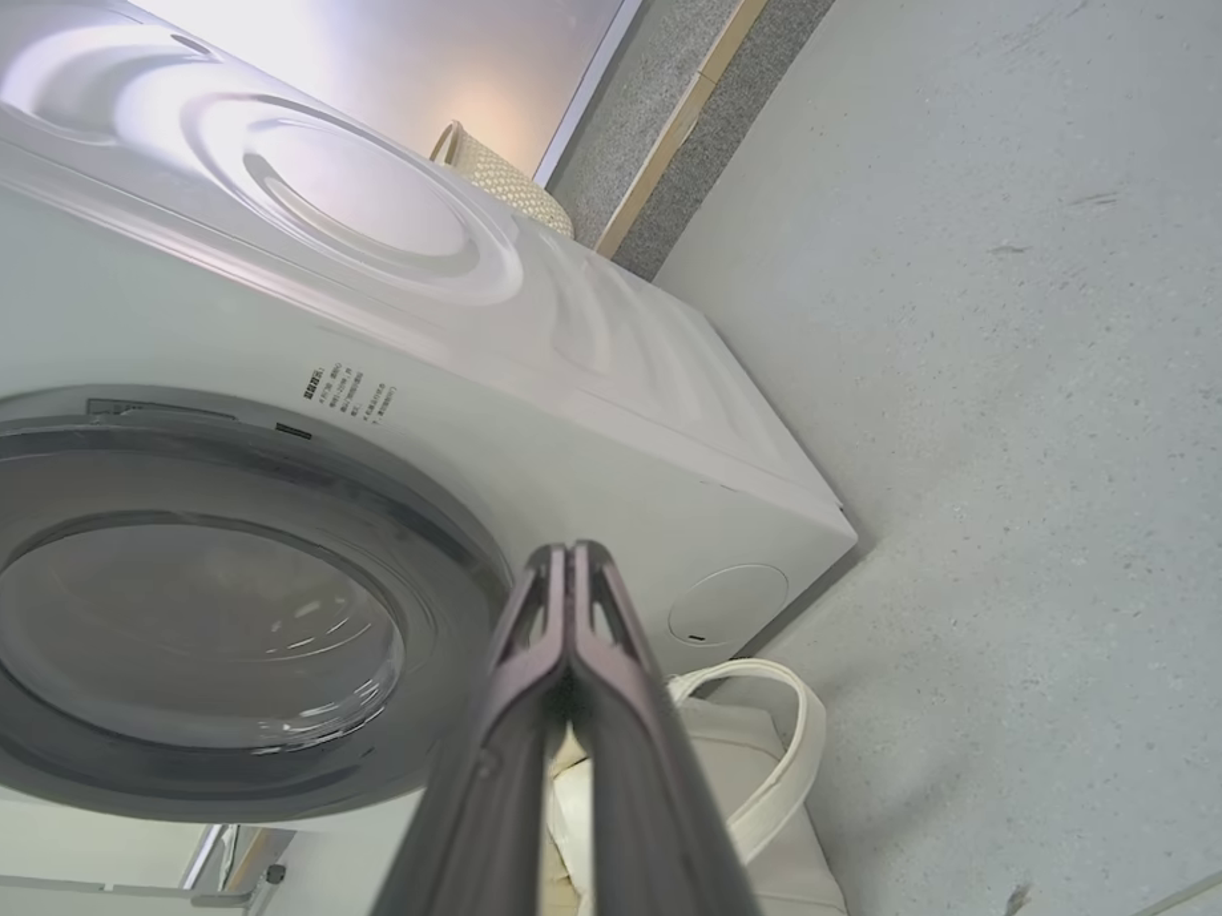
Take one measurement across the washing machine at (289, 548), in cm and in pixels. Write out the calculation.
True size ~ 67.9 cm
Opposite edges: (289, 88), (289, 818)
Size in the image = 818 - 88 = 730 px
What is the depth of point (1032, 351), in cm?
52.4
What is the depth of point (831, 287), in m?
0.75
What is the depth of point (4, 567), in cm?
45.0
